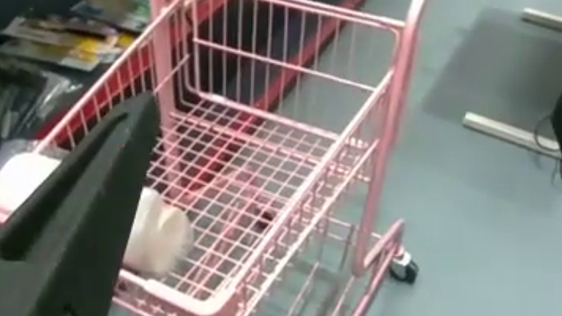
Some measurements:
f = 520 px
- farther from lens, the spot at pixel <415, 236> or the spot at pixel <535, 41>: the spot at pixel <535, 41>
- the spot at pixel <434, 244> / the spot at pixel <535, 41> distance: 0.98m
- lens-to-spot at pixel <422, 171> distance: 1.46m
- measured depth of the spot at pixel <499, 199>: 1.40m
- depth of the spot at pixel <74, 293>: 0.08m
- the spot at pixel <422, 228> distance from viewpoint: 1.35m
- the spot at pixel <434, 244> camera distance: 1.32m
